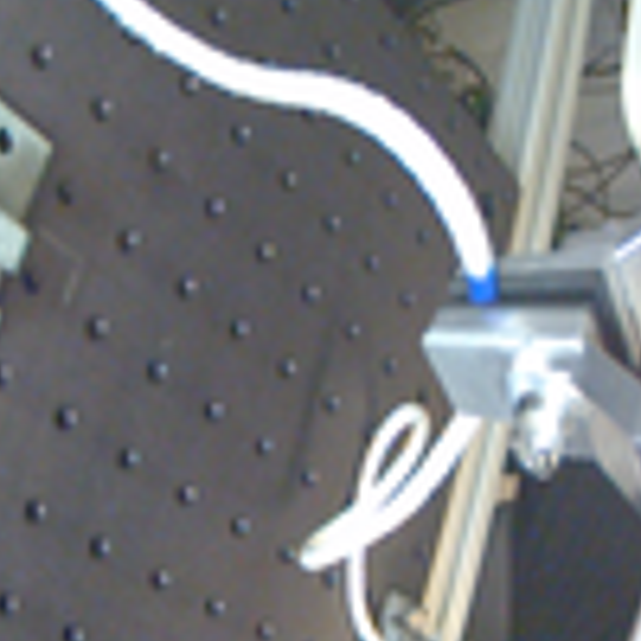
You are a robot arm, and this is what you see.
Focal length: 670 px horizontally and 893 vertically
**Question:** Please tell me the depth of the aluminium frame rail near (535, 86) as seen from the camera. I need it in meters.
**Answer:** Depth: 0.413 m.

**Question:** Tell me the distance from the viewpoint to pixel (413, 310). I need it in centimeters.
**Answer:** Pixel (413, 310) sits about 31.0 cm away.

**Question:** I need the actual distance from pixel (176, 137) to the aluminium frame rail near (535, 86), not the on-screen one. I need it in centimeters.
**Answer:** Straight line: 26.9 cm.

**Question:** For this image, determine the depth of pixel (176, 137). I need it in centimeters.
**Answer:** The camera is 23.4 cm from pixel (176, 137).

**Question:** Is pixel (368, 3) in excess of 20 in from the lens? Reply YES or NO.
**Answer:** NO

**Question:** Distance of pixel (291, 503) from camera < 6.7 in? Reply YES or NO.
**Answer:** NO

